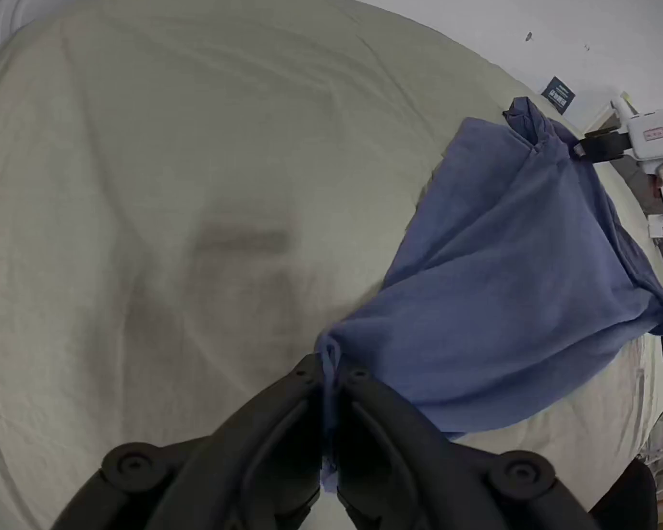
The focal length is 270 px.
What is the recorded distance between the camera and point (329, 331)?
0.12 meters

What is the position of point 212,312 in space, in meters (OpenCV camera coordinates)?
(-0.053, 0.022, 0.113)

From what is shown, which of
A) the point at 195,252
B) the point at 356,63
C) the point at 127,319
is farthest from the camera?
the point at 356,63

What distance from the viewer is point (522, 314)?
15.7cm

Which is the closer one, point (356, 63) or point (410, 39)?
point (356, 63)

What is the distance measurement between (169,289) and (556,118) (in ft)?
3.46

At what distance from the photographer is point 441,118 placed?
250 mm

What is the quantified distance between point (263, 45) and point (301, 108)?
131 mm

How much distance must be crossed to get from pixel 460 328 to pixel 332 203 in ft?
0.34

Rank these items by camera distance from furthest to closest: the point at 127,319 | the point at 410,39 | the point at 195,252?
the point at 410,39, the point at 195,252, the point at 127,319

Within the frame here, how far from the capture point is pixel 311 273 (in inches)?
5.29

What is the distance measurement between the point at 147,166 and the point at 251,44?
19.8cm

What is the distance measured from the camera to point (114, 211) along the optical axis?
0.365 feet

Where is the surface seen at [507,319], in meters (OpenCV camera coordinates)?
(0.116, 0.038, 0.155)

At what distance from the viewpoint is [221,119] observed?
156 mm

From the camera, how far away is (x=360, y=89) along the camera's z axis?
0.22 meters

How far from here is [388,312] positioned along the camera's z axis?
0.14m

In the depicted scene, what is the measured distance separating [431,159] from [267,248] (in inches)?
6.16

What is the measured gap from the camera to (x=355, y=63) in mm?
254

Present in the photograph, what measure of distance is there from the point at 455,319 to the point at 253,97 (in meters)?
0.21

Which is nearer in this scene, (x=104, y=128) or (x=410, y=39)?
(x=104, y=128)

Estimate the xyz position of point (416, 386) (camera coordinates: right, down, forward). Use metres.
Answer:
(0.045, 0.065, 0.133)

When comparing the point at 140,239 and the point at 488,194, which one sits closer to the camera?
the point at 140,239
